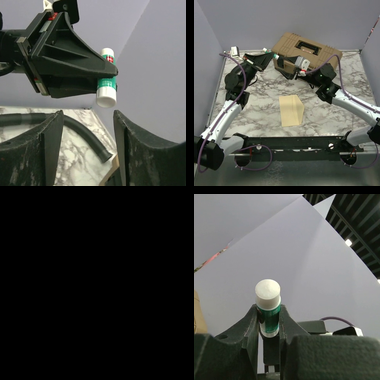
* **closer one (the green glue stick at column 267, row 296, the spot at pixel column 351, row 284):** the green glue stick at column 267, row 296
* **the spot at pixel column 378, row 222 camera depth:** 201 cm
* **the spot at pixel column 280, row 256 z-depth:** 87 cm
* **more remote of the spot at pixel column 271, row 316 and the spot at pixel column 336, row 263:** the spot at pixel column 336, row 263
